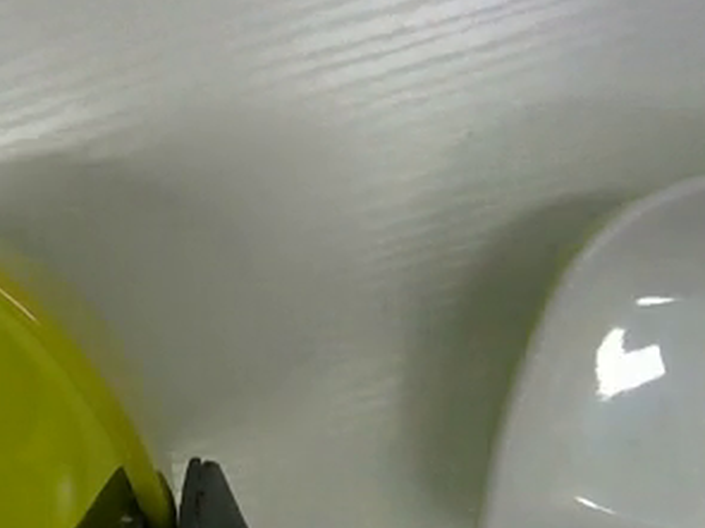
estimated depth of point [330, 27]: 8.0 in
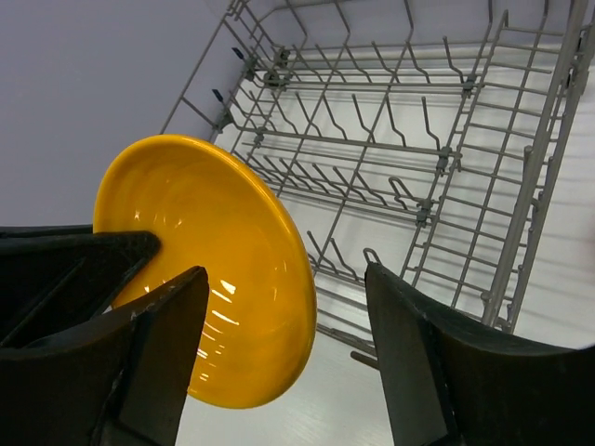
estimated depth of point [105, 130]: 22.7 in
